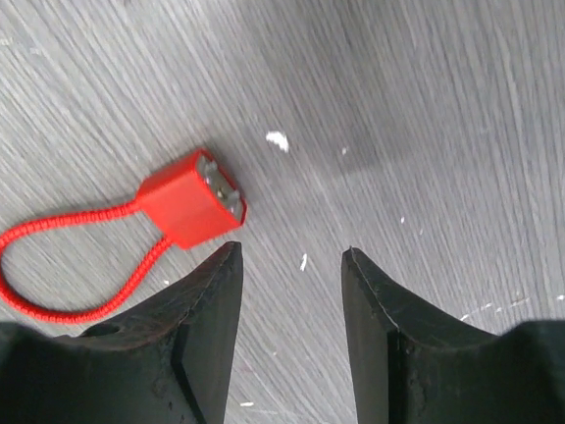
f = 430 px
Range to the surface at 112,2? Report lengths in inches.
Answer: roughly 5.7 in
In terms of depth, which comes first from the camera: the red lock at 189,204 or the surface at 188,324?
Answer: the surface at 188,324
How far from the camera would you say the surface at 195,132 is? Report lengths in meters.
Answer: roughly 0.171 m
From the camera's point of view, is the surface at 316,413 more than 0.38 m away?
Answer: no
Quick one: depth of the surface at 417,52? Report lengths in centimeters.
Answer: roughly 15.0 cm
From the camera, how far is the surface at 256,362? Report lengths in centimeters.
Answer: roughly 25.1 cm
